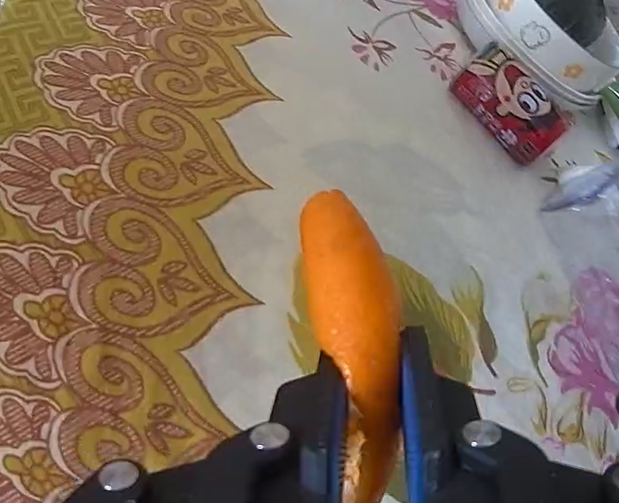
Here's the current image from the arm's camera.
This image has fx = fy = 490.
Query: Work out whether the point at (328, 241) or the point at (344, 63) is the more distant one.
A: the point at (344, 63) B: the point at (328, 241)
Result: A
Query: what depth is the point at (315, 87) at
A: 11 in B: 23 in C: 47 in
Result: A
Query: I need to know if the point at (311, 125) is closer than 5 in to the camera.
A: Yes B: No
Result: B
